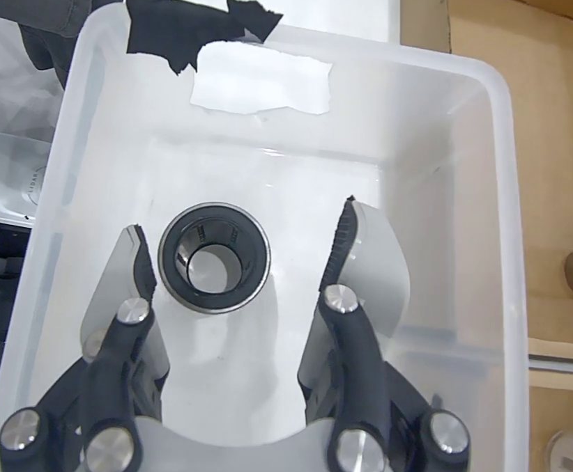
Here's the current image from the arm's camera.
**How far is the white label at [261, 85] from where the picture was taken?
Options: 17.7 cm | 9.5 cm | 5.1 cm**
17.7 cm

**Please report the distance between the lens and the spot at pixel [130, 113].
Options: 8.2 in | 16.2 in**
8.2 in

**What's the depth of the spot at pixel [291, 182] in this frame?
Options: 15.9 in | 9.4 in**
9.4 in

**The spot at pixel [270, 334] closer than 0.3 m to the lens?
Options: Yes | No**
Yes

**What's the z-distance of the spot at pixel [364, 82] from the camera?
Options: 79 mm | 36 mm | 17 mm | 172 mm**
172 mm

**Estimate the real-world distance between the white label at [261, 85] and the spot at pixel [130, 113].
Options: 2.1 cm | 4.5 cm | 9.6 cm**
9.6 cm

